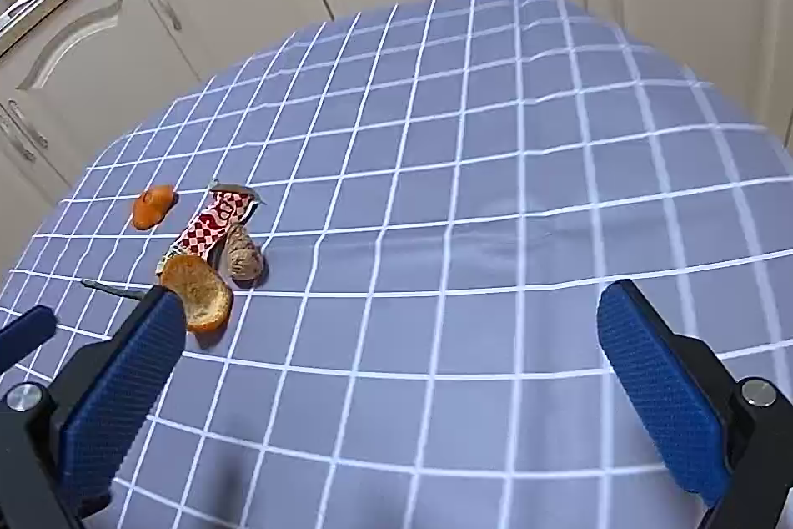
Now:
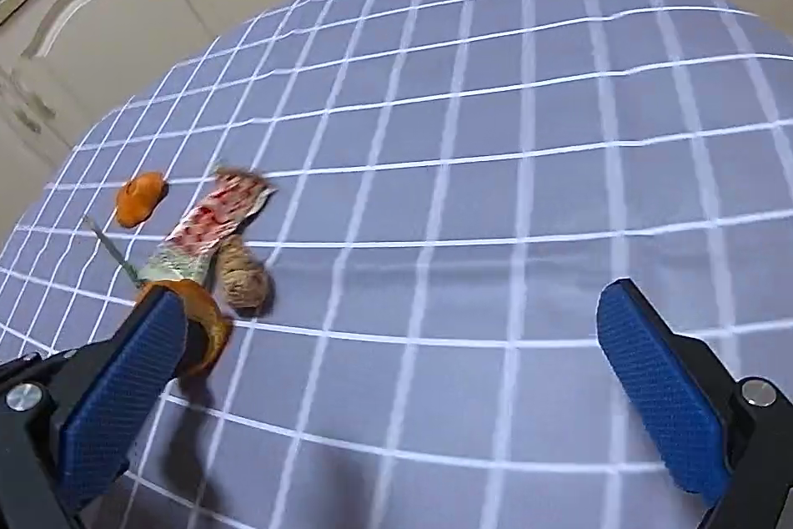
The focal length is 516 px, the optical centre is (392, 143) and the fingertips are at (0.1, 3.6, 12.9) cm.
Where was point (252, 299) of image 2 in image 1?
[251, 272]
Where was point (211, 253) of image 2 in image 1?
[215, 244]
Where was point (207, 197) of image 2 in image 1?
[207, 207]
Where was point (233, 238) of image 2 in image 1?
[236, 229]
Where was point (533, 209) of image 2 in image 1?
[462, 201]
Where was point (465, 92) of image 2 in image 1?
[414, 118]
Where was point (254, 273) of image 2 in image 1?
[253, 252]
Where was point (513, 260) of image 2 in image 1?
[446, 236]
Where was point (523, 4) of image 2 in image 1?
[466, 49]
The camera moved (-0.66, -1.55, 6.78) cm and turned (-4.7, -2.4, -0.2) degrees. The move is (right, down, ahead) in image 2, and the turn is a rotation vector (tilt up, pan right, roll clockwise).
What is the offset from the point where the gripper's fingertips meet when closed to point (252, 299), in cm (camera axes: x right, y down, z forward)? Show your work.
In image 1: (251, 272)
Lens distortion: small
With the camera's turn undone = (251, 272) rotated by (4.7, 2.4, 0.2) degrees = (276, 226)
Shift in y = 226 - 299 = -73 px
Pixels from centre = 226 - 143 = 83 px
Depth = (focal length × move down - pixels from centre × move ahead) / shift = (516 × (-1.55) - 83 × 6.78) / (-73) = (-799.8 - 562.74) / (-73) = -1362.54 / (-73) = 18.7 cm
Right of the camera ≈ -5.4 cm
Down from the camera ≈ 6.0 cm
From the fingertips = (right, down, depth) - fingertips = (-5.4, 6.0, 18.7) - (0.1, 3.6, 12.9) = (-5.5, 2.4, 5.8) cm
Would closing now pinch that exact spot? no
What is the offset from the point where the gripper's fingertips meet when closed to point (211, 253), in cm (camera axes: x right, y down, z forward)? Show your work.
In image 1: (215, 244)
Lens distortion: small
With the camera's turn undone = (215, 244) rotated by (4.7, 2.4, 0.2) degrees = (241, 199)
Shift in y = 199 - 253 = -54 px
Pixels from centre = 199 - 143 = 56 px
Depth = (focal length × move down - pixels from centre × move ahead) / shift = (516 × (-1.55) - 56 × 6.78) / (-54) = (-799.8 - 379.68) / (-54) = -1179.48 / (-54) = 21.8 cm
Right of the camera ≈ -8.2 cm
Down from the camera ≈ 5.0 cm
From the fingertips = (right, down, depth) - fingertips = (-8.2, 5.0, 21.8) - (0.1, 3.6, 12.9) = (-8.3, 1.4, 8.9) cm
Would closing now pinch that exact spot? no
